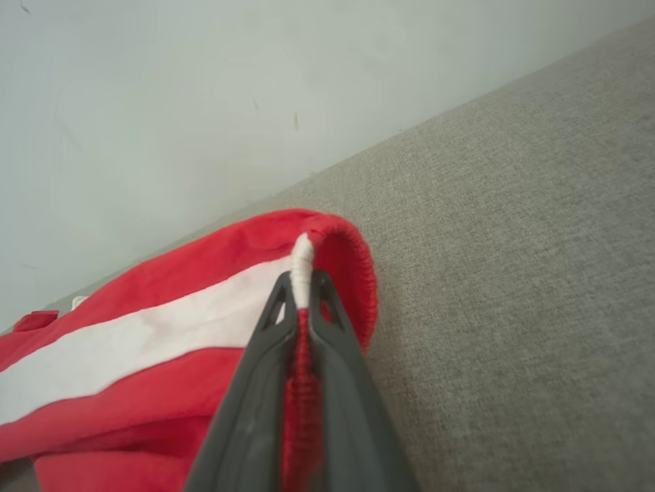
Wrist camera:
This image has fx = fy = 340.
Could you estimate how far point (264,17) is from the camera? 0.330 m
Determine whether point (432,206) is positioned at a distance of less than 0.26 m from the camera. yes
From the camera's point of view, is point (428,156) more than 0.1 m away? yes
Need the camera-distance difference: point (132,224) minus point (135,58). 0.132 m
